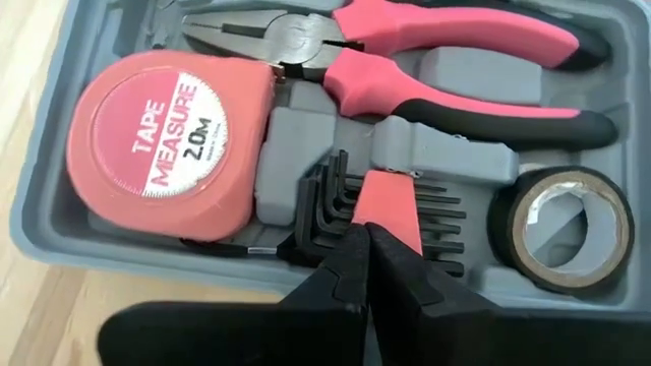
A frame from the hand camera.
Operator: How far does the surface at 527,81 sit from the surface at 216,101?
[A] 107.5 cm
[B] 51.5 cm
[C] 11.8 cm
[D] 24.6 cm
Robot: C
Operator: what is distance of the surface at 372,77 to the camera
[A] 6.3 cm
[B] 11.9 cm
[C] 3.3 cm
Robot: B
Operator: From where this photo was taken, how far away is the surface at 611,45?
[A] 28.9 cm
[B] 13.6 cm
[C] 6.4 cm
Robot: B
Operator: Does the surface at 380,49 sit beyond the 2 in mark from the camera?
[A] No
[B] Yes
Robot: B
